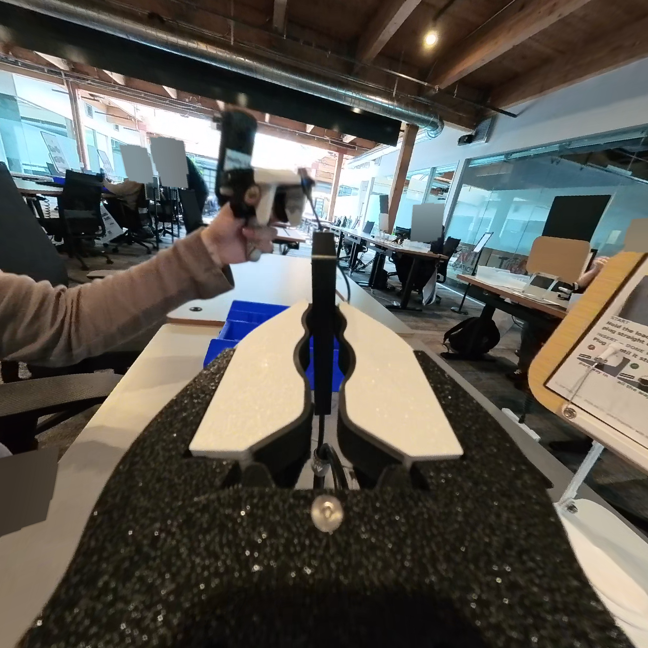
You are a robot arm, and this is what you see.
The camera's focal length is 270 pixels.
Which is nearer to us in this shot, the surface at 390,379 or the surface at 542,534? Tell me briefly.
The surface at 542,534 is closer to the camera.
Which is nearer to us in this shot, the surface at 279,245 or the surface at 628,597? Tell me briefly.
The surface at 628,597 is closer to the camera.
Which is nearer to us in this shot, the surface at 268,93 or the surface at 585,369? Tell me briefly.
The surface at 585,369 is closer to the camera.
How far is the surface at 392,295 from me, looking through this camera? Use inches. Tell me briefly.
168.3 inches from the camera.
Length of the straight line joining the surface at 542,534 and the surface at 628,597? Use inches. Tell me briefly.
Around 17.8 inches.
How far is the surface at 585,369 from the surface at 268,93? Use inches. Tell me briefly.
Straight line: 218.8 inches.
